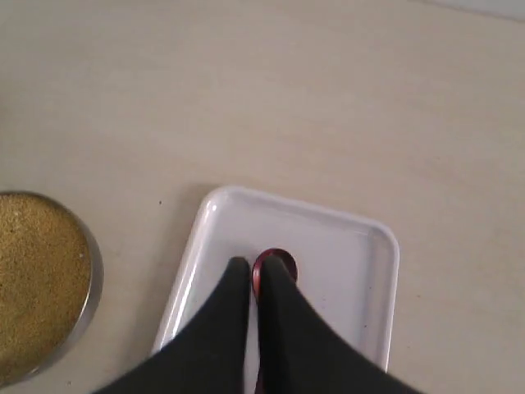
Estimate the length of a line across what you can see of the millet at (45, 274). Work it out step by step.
Real size ≈ 12.6 cm
Edge pixels: (45, 199), (45, 359)
Size in the image = 359 - 199 = 160 px
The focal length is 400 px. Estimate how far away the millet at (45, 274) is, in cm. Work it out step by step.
Depth = focal length · real size / size in the image = 400 · 12.6 / 160 = 31.5 cm
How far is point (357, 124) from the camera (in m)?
0.46
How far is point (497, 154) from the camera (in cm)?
44.8
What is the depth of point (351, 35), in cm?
51.8
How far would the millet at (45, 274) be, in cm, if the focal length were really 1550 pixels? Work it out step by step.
Depth = focal length · real size / size in the image = 1550 · 12.6 / 160 = 122.1 cm
